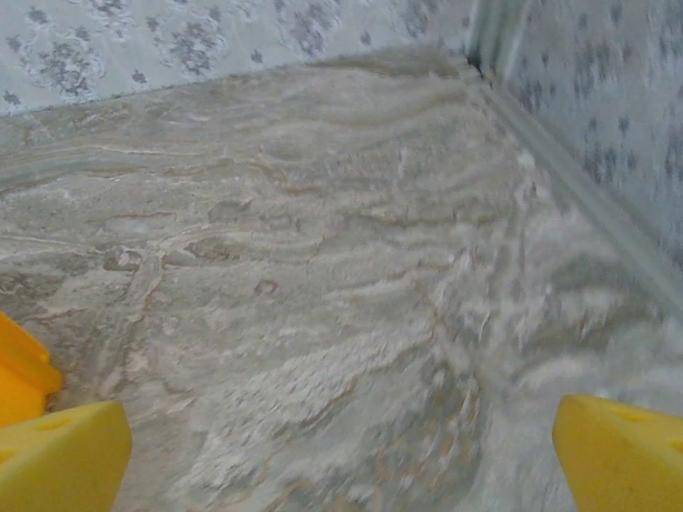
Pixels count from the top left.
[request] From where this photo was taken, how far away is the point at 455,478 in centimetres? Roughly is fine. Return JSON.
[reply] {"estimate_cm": 21}
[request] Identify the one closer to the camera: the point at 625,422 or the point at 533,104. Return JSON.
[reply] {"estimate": "point at 625,422"}
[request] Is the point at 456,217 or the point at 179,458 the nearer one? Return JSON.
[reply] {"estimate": "point at 179,458"}
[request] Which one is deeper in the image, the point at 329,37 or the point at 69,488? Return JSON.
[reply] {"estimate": "point at 329,37"}
